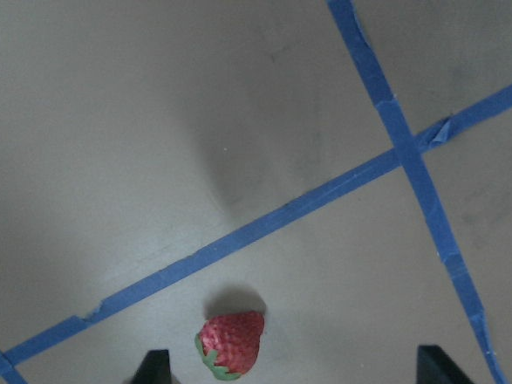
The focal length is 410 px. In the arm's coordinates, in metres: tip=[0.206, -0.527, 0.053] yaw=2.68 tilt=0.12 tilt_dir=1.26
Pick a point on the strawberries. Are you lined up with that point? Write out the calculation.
Strawberries: pixel (230, 343)
Where the gripper would land: (282, 296)
Offset right in the image ≈ -0.026 m
Offset up in the image ≈ -0.011 m
Image right, in the arm's axes = (cos(yaw), sin(yaw)) = (cos(2.68), sin(2.68)) = (-0.895, 0.445)
Image up, in the arm's axes = (-sin(yaw), cos(yaw)) = (-0.445, -0.895)
Move = offset right * image right + offset up * image up = -0.026 * (-0.895, 0.445) + (-0.011) * (-0.445, -0.895) = (0.028, -0.002) m
New position = tip + move = (0.206, -0.527) + (0.028, -0.002) = (0.234, -0.529) m
Distance to move = sqrt(0.028^2 + (-0.002)^2) = 0.028 m
Lined up (within 0.02 m)? 0.028 >= 0.02, so no
